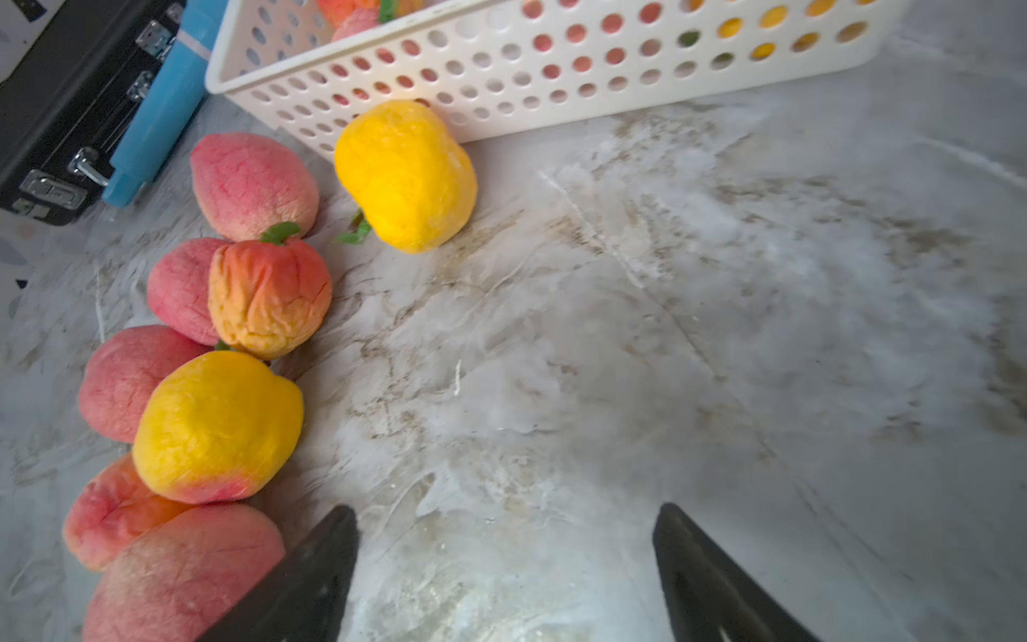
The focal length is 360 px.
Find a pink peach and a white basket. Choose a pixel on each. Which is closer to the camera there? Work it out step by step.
Pink peach: at (144, 353), depth ≈ 21.0 cm
White basket: at (508, 70), depth ≈ 17.1 cm
Comparison: 17.1 < 21.0
Closer: white basket
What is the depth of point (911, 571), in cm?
11.9
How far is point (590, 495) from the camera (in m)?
0.159
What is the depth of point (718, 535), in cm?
13.9
